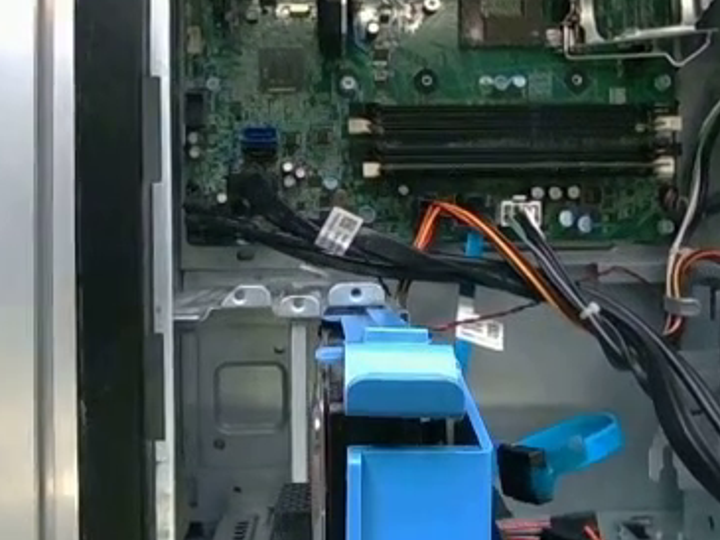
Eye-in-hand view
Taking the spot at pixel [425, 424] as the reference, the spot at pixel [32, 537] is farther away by 285 mm.
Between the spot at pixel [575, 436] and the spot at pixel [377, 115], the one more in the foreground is the spot at pixel [575, 436].
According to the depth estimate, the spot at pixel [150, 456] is 233 mm from the camera.
